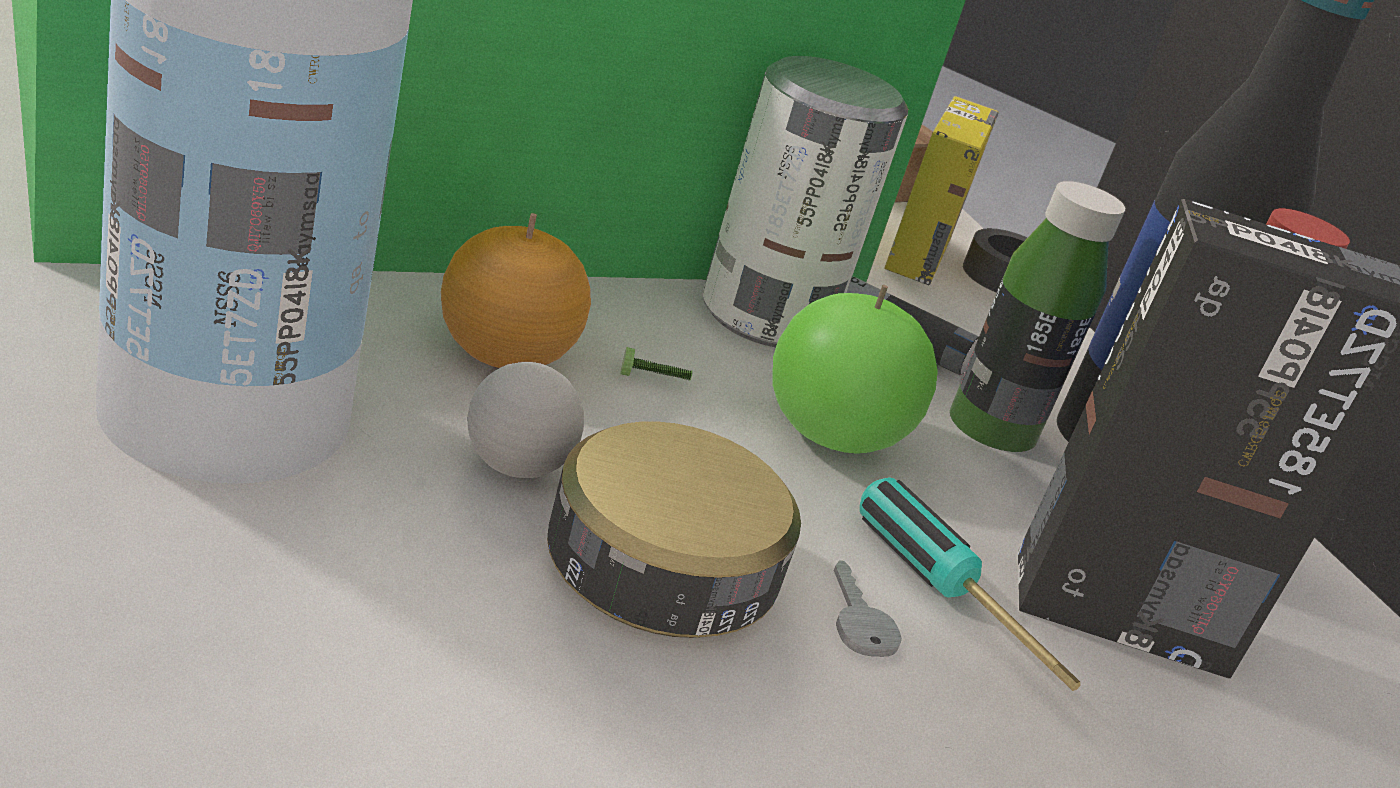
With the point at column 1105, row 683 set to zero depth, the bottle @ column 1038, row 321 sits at ninety-three millimetres.
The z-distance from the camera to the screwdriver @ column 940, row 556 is five hundred twenty-four millimetres.
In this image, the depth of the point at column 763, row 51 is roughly six hundred forty-six millimetres.
